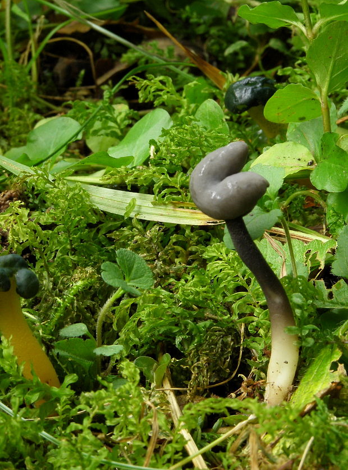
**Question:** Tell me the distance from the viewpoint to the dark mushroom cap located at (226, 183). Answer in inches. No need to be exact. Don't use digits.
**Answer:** six inches

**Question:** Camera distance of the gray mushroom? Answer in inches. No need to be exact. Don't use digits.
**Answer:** six inches

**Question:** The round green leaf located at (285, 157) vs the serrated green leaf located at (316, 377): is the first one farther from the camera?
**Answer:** yep

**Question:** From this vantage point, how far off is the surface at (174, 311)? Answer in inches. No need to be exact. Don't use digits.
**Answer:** seven inches

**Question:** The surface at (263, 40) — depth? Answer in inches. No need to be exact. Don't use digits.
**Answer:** twelve inches

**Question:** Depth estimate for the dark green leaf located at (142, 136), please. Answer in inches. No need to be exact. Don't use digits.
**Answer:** nine inches

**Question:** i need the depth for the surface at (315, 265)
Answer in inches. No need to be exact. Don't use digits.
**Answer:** seven inches

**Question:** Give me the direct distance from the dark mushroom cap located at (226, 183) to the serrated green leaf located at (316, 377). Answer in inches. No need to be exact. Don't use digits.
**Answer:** two inches

